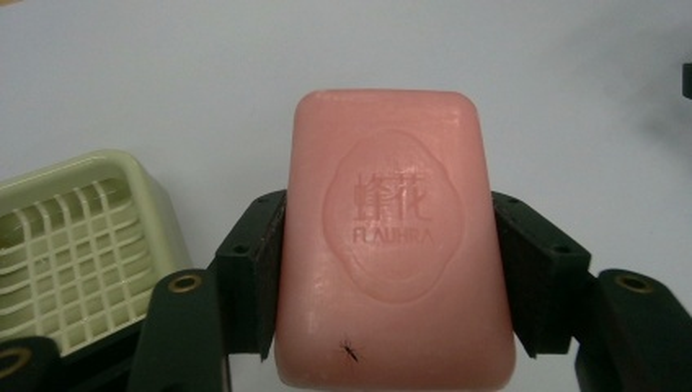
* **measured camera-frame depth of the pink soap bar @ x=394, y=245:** 8 cm
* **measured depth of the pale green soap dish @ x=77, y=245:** 17 cm
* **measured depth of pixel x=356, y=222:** 8 cm
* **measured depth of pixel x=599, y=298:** 6 cm
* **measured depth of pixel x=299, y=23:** 28 cm
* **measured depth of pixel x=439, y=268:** 8 cm
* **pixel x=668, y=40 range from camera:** 29 cm
